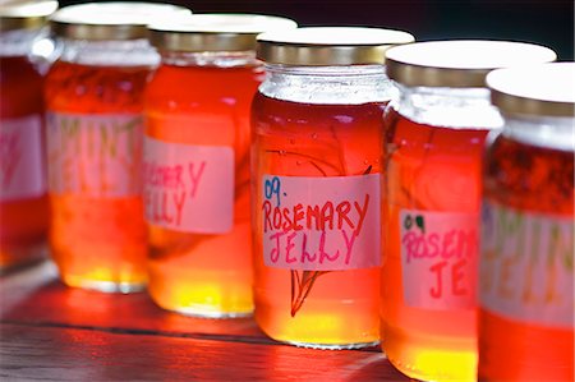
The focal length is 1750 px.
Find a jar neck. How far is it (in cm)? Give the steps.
Pixel: (327, 84)
Edges: (262, 83), (396, 90)
Apparent size = √((396 - 262)² + (90 - 83)²) = 134 px
Actual size ≈ 5.7 cm
Distance from the camera = focal length · actual size / apparent size = 1750 · 5.7 / 134 = 74.4 cm
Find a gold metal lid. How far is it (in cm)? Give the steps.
Pixel: (459, 61)
Edges: (386, 68), (553, 53)
Apparent size = √((553 - 386)² + (68 - 53)²) = 168 px
Actual size ≈ 6.7 cm
Distance from the camera = focal length · actual size / apparent size = 1750 · 6.7 / 168 = 69.8 cm
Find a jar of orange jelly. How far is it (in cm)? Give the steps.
Pixel: (318, 185)
Edges: (313, 346), (326, 27)
Apparent size = √((326 - 313)² + (346 - 27)²) = 319 px
Actual size ≈ 13.5 cm
Distance from the camera = focal length · actual size / apparent size = 1750 · 13.5 / 319 = 74.1 cm
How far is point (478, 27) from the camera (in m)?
0.909
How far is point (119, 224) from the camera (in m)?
0.833
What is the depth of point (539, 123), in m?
0.645
